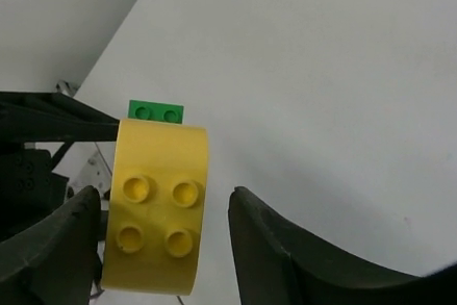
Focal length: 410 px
Operator: Trimming the image upward from its lower edge, which of the attached green brick located at 145,110 or the yellow lego located at 160,164 is the last to be trimmed off?
Robot: the attached green brick
Operator: To tow the attached green brick located at 145,110 further from the centre of the photo, which side of it should the rope be tied to, left or right?
Robot: left
